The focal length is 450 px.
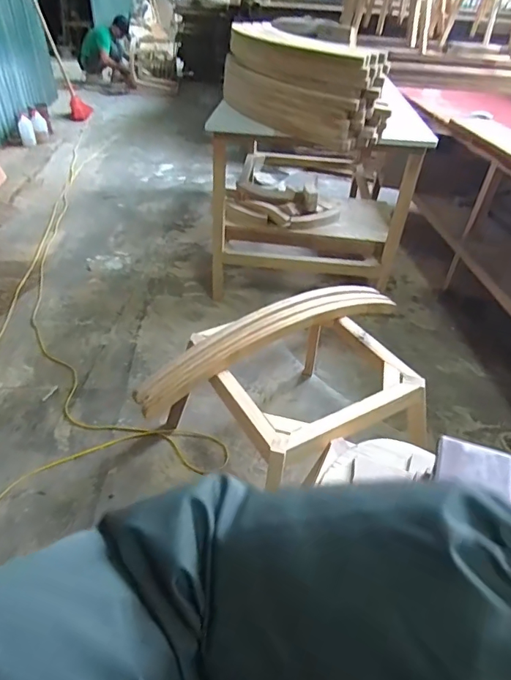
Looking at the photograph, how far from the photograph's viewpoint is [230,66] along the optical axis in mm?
1858

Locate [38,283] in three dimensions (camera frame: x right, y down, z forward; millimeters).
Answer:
(-1033, -270, 2142)

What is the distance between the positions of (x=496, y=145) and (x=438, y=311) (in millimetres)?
719

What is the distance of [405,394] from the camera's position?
1.091 m

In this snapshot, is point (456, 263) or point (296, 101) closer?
point (296, 101)

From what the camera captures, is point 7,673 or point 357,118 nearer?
point 7,673

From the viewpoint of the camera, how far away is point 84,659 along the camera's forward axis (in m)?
0.187

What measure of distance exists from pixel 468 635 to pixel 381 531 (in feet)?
0.143

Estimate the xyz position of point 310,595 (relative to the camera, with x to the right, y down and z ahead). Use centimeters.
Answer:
(2.3, 10.8, 18.9)

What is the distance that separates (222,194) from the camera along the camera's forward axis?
1812mm

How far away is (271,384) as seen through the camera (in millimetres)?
1667

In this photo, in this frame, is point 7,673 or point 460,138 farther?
point 460,138

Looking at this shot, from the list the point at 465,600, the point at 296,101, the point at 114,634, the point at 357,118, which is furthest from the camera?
the point at 296,101

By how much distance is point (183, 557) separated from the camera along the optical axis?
0.762ft

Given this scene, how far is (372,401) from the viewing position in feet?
3.502

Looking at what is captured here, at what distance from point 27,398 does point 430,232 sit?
1.928 m

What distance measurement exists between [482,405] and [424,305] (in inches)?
23.53

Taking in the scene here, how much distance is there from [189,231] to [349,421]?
74.47 inches

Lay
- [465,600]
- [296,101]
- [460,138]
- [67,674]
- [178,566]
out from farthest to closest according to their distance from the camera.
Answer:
[460,138]
[296,101]
[178,566]
[67,674]
[465,600]

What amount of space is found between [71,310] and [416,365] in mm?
1495

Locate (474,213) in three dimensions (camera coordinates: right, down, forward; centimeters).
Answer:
(97.5, -56.4, 200.9)

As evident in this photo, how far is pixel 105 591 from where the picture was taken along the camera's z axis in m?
0.218

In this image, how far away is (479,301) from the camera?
2.124 m
